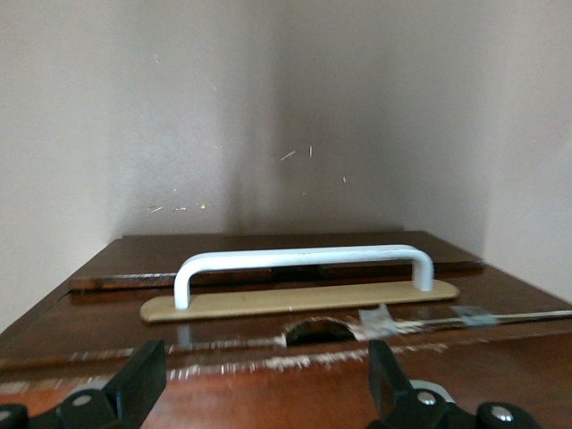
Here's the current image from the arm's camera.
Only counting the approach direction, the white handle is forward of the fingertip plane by 2 inches.
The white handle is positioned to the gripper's left.
